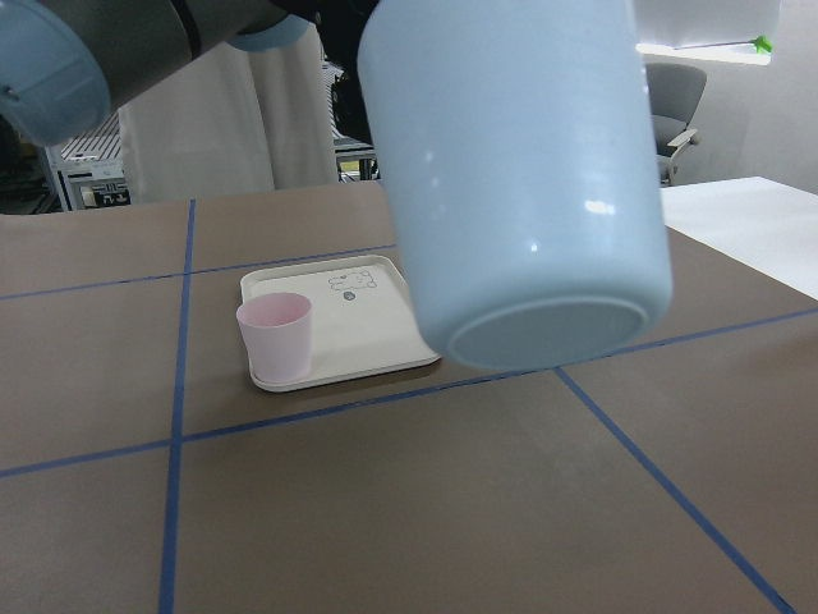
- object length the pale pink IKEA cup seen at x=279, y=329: 10cm.
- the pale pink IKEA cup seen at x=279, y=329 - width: 7cm.
